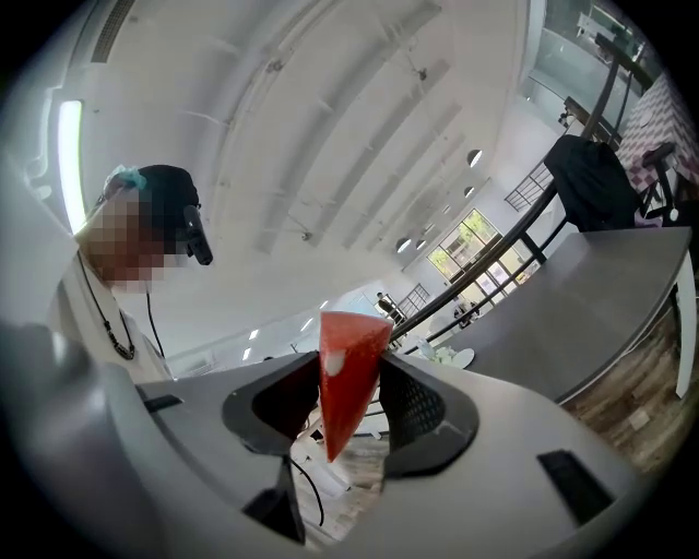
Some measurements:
Which of pixel 417,212 and pixel 433,266 is at the front, depth-wise? Use a full sentence.
Of pixel 417,212 and pixel 433,266, the lower depth value goes to pixel 417,212.
Please tell me the depth of pixel 213,334 as seen from the camera. Use a full sentence.
Pixel 213,334 appears at a camera distance of 1.91 metres.
Pixel 253,179 — depth? Use a full sentence.
Pixel 253,179 appears at a camera distance of 1.99 metres.
